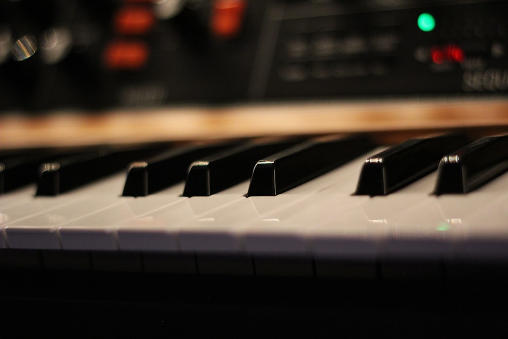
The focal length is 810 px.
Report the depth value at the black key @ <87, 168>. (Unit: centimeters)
31.7 centimeters.
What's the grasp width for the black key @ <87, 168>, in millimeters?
11 millimeters.
